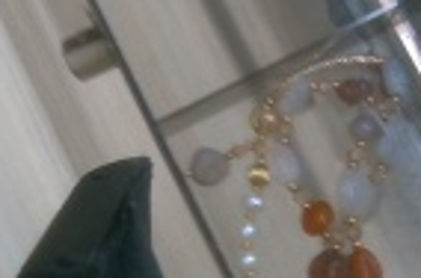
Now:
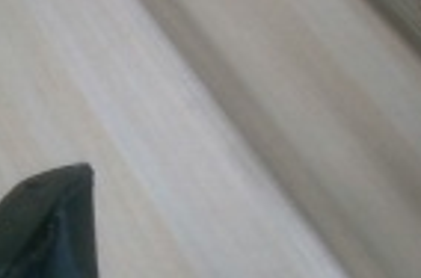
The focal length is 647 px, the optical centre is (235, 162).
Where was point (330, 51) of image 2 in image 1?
[175, 94]
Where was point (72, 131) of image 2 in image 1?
out of view
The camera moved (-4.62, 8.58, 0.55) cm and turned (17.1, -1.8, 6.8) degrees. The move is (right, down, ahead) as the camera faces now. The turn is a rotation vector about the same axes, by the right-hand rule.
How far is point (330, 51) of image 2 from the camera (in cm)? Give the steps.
In image 1: (175, 94)
Lens distortion: small
With the camera's turn undone = (175, 94) rotated by (-17.1, 1.8, -6.8) degrees = (199, 295)
Disparity in y = 295 - 51 = 244 px
Pixels from centre = 295 - 162 = 133 px
Depth = (focal length * move down - pixels from centre * move ahead) / disparity = (647 * 8.58 - 133 * 0.55) / 244 = (5551.26 - 73.15) / 244 = 5478.11 / 244 = 22.5 cm
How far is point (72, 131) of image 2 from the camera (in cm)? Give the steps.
In image 1: out of view, so can't triangulate
Depth by eye: about 21.1 cm
